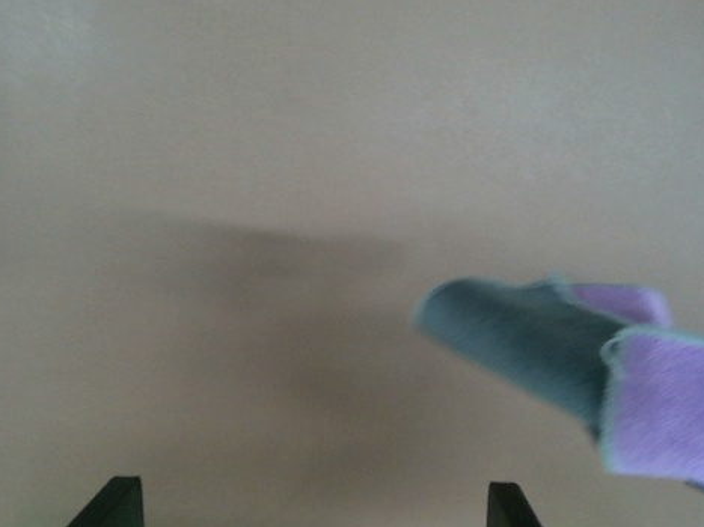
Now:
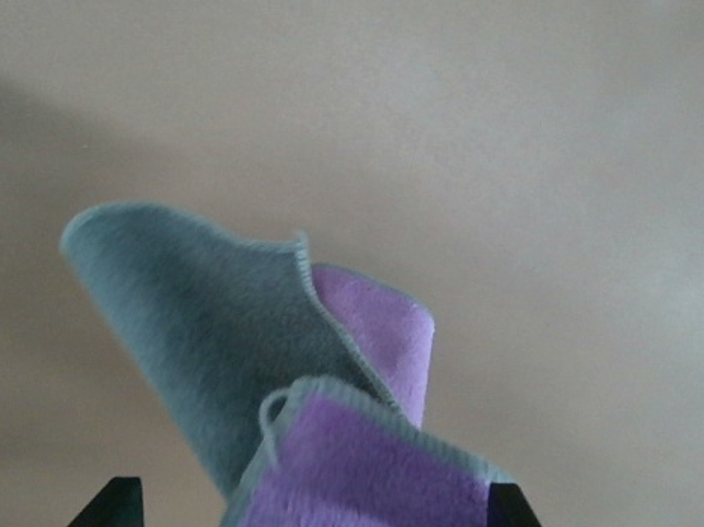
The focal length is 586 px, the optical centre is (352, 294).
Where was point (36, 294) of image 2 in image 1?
[299, 345]
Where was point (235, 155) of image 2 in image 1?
[417, 200]
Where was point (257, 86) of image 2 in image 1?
[420, 143]
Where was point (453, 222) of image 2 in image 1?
[605, 200]
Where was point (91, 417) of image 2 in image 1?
[355, 438]
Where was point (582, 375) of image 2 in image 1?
out of view
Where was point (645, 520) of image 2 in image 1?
out of view
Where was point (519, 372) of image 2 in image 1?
out of view
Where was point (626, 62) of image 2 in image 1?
out of view
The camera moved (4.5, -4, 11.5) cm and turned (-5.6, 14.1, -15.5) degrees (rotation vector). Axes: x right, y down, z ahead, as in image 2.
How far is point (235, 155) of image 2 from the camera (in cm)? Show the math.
Same point in image 1: (417, 200)
Lens distortion: small
Without the rotation = (417, 200) rotated by (5.6, -14.1, 15.5) degrees = (305, 143)
Disparity in x = 305 - 235 = 70 px
Pixels from centre = 305 - 352 = -47 px
Depth = (focal length * move right - pixels from centre * move ahead) / disparity = (586 * 4.5 - (-47) * 11.5) / 70 = (2637 - (-540.5)) / 70 = 3177.5 / 70 = 45.4 cm
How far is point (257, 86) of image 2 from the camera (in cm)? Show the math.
Same point in image 1: (420, 143)
Lens distortion: small
Without the rotation = (420, 143) rotated by (5.6, -14.1, 15.5) degrees = (323, 87)
Disparity in x = 323 - 257 = 66 px
Pixels from centre = 323 - 352 = -29 px
Depth = (focal length * move right - pixels from centre * move ahead) / disparity = (586 * 4.5 - (-29) * 11.5) / 66 = (2637 - (-333.5)) / 66 = 2970.5 / 66 = 45.0 cm
